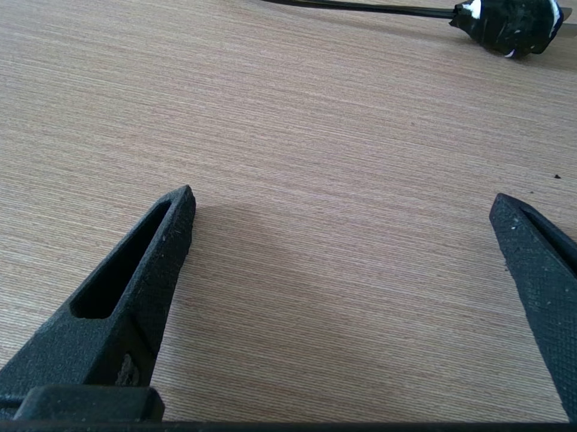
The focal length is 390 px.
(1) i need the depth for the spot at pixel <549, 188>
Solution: 5.7 inches
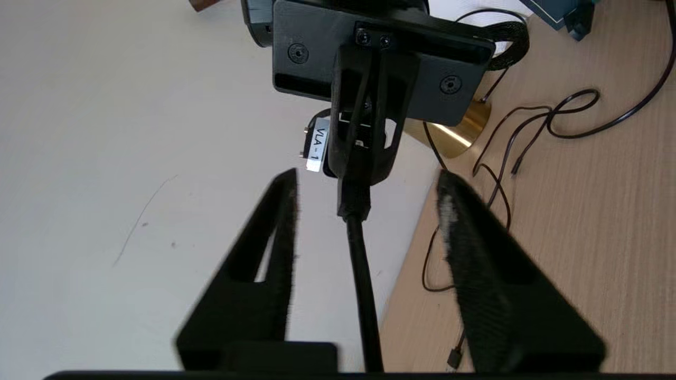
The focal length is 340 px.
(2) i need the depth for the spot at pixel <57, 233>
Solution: 18.7 inches
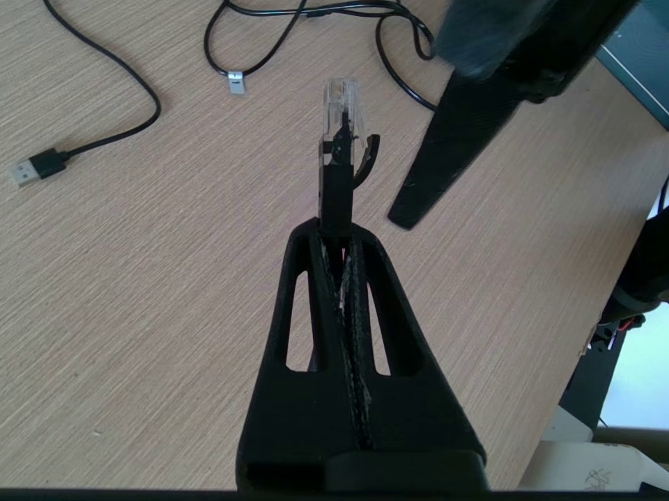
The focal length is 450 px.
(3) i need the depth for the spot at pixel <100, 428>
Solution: 9.0 inches
